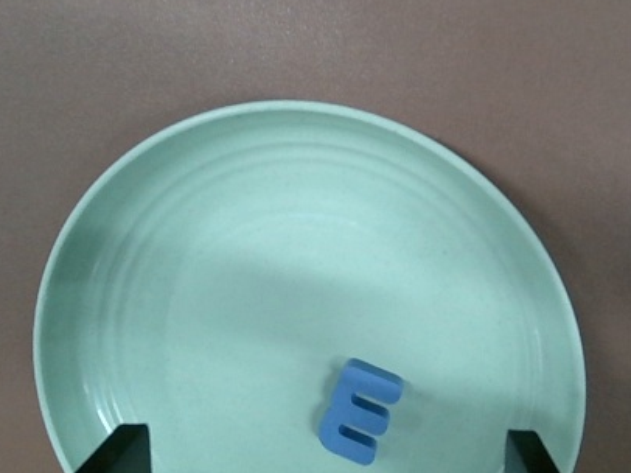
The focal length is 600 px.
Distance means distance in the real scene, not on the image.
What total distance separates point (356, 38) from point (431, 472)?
16.6 centimetres

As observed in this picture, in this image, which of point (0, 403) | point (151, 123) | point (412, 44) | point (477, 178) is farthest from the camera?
point (0, 403)

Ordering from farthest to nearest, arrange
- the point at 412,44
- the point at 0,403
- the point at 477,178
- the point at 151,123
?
the point at 0,403 > the point at 151,123 > the point at 412,44 > the point at 477,178

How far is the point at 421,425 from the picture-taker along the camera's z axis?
9.01 inches

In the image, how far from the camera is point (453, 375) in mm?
223

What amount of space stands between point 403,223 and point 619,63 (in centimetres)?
9.2

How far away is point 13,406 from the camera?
27.6cm

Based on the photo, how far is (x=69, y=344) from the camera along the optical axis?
242mm

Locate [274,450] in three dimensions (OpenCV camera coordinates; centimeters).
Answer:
(-1.6, 8.6, 24.5)

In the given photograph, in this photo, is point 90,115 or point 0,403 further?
point 0,403

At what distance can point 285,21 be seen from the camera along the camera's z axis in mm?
219

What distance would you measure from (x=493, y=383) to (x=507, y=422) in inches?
0.61

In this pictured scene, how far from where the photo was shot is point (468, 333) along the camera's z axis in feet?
0.716

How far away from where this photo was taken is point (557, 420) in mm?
201

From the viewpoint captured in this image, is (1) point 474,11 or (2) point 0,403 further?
(2) point 0,403

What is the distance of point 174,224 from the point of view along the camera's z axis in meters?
0.236

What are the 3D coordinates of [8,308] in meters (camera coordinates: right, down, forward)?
(-0.130, 0.031, 0.267)

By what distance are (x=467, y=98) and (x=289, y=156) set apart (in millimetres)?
66

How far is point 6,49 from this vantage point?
24.5 cm

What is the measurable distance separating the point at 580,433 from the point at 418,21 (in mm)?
150

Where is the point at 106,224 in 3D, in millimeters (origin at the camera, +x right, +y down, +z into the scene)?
(-77, -4, 231)

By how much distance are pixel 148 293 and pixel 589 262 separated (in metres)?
0.169

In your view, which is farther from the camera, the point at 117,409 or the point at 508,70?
the point at 117,409
